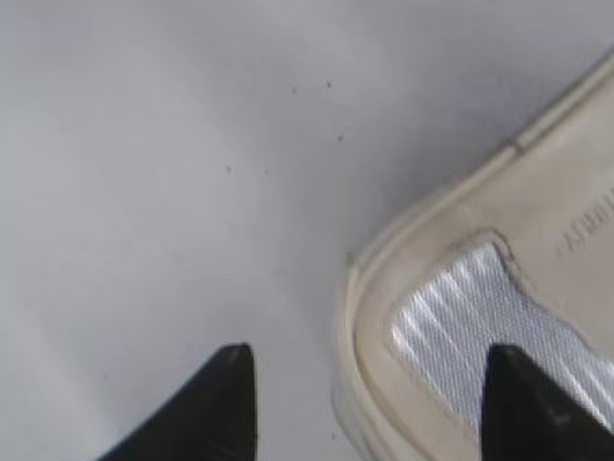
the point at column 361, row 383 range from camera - 31.9cm.
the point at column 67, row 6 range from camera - 37.9cm.
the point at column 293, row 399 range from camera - 32.2cm.
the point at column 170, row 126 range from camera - 35.9cm.
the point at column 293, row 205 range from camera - 34.4cm.
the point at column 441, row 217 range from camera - 33.1cm.
